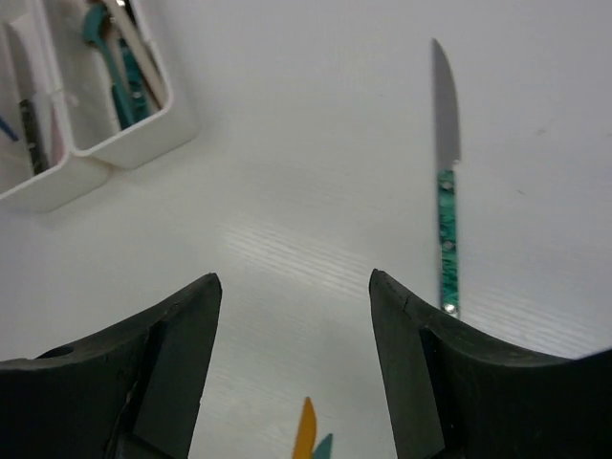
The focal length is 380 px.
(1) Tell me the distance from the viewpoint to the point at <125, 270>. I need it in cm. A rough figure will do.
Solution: about 34 cm
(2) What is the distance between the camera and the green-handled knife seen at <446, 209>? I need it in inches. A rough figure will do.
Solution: about 11 in
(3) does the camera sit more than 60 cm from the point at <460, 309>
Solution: no
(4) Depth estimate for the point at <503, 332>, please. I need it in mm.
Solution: about 263 mm
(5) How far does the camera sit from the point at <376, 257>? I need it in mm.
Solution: about 293 mm
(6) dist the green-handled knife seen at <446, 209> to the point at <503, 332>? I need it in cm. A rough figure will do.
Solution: about 10 cm
